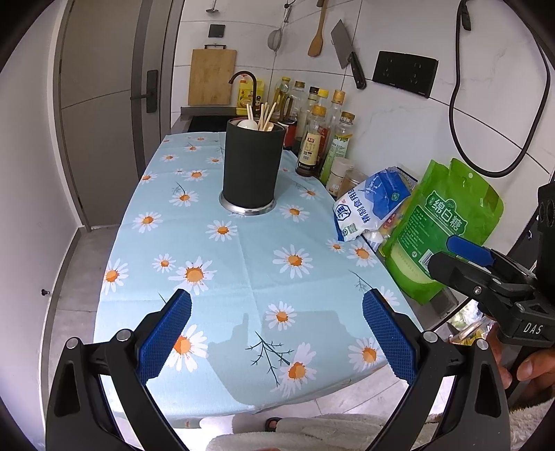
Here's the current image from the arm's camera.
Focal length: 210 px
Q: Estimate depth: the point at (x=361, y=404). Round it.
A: 32 in from the camera.
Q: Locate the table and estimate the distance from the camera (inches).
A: (x=243, y=250), 13 in
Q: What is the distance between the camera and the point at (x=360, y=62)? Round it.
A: It's about 16 in away.
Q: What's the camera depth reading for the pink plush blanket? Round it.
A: This image doesn't seem to have a pink plush blanket in it.
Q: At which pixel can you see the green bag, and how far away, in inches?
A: (x=447, y=226), 10 in
